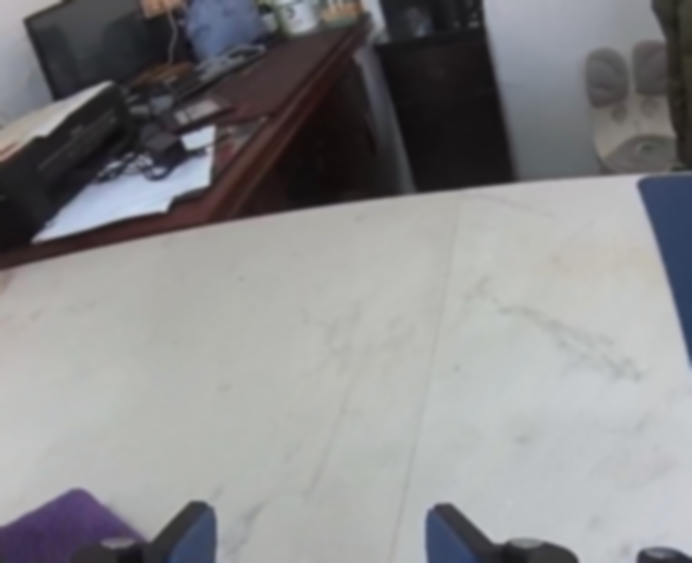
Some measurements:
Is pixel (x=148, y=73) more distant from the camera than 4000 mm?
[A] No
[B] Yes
A
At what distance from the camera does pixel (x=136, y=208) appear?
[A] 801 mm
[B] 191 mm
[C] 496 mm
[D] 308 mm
A
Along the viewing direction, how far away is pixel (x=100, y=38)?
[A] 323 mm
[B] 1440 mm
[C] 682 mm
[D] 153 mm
B
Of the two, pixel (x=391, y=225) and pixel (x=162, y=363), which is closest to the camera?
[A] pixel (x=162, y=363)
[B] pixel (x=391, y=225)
A
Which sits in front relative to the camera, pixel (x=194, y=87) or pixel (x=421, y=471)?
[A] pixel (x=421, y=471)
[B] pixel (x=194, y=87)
A
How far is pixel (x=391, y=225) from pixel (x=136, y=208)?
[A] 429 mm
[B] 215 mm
A
